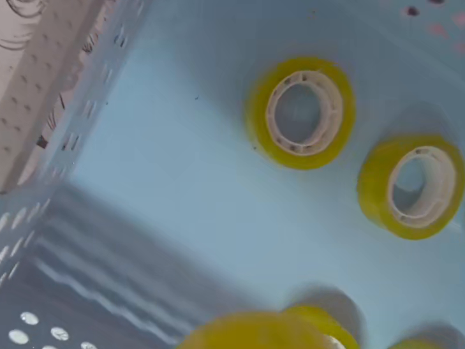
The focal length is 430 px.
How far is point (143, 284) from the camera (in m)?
0.216
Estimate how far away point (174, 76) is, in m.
0.207
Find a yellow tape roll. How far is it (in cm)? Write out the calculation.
Pixel: (307, 71)
Edge pixels: (255, 88), (349, 135)
Apparent size = √((349 - 255)² + (135 - 88)²) = 105 px
Physical size ≈ 4.8 cm
Depth = focal length · physical size / apparent size = 430 · 4.8 / 105 = 19.7 cm
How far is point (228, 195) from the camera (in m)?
0.216
